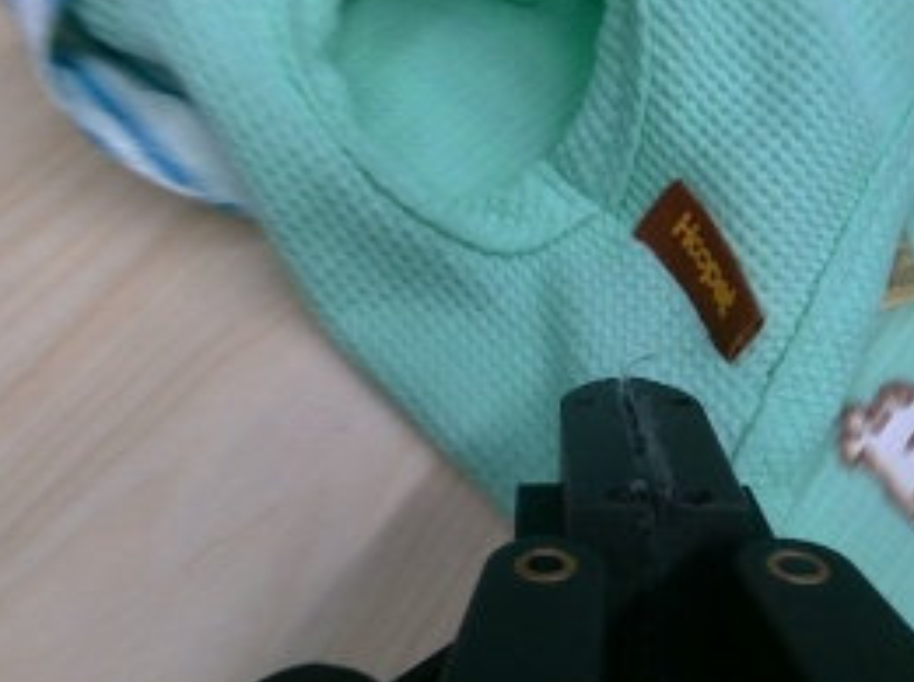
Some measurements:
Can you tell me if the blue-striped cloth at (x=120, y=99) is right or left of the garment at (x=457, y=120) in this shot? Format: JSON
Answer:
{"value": "left"}
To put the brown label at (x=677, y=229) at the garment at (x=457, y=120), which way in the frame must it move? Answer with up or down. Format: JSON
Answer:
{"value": "up"}
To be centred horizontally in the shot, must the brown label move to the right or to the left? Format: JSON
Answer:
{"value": "left"}
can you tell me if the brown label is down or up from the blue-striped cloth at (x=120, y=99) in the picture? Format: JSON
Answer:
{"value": "down"}
